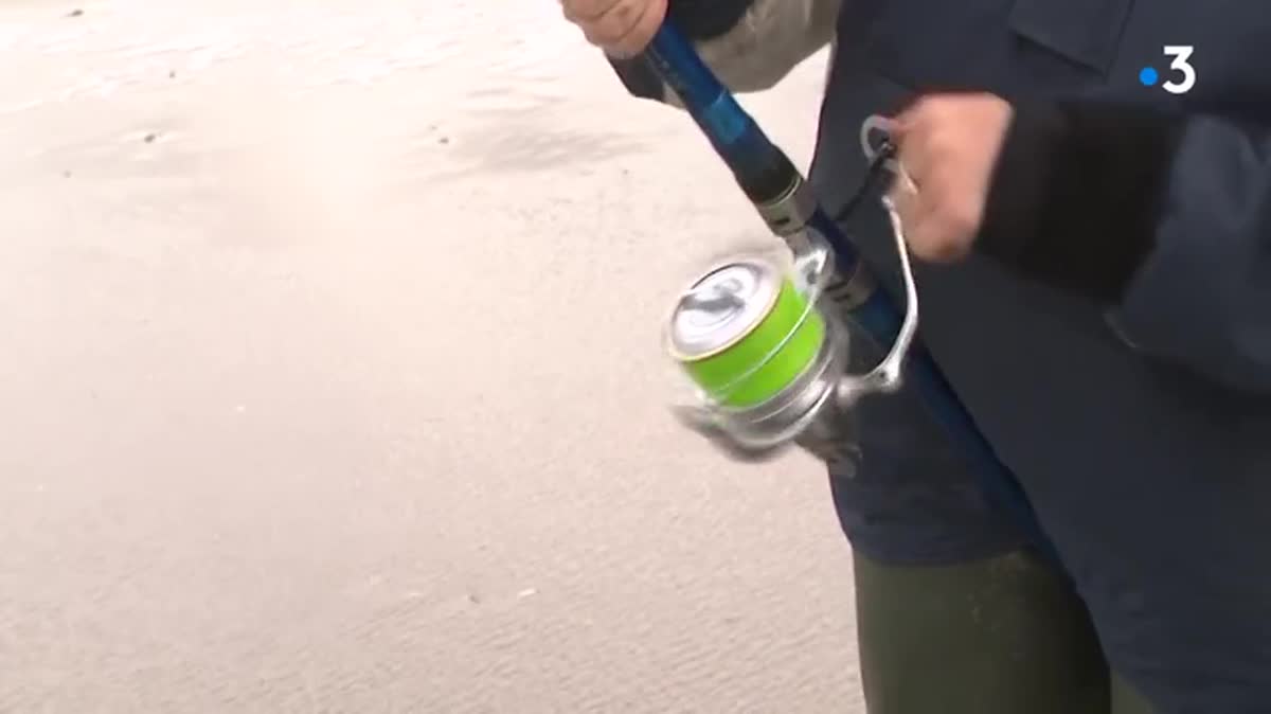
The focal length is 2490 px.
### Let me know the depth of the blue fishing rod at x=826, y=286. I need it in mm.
About 1291 millimetres.

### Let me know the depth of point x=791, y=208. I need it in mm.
About 1307 millimetres.

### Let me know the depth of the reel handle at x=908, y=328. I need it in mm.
About 1231 millimetres.

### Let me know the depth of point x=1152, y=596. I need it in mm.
About 1251 millimetres.

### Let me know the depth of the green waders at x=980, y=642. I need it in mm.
About 1475 millimetres.

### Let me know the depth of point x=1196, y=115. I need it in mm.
About 1136 millimetres.

